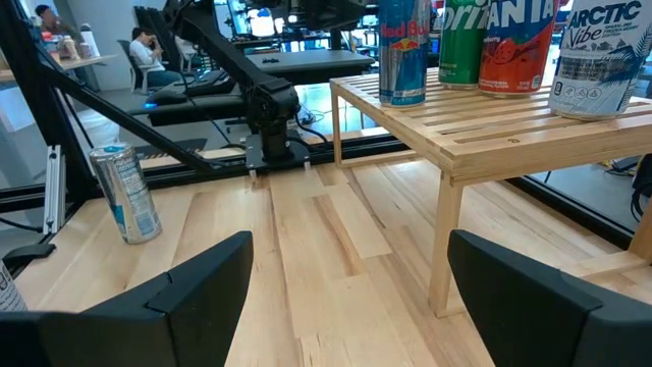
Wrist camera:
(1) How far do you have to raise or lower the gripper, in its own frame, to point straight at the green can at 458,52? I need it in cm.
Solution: up by 7 centimetres
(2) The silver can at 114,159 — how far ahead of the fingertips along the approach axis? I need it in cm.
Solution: 30 centimetres
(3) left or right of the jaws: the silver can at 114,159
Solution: left
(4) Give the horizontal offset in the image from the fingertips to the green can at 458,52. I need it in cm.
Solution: right by 16 centimetres
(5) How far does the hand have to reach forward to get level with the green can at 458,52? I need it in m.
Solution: 0.34 metres
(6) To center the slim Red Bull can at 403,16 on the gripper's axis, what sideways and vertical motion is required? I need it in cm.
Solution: right by 7 centimetres, up by 10 centimetres
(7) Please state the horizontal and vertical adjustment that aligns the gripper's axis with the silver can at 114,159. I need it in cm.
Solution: left by 27 centimetres, down by 6 centimetres
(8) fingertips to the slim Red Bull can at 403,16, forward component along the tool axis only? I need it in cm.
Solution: 27 centimetres
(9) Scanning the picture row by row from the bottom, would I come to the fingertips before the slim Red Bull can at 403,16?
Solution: yes
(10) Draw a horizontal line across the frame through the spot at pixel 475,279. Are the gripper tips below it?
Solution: no
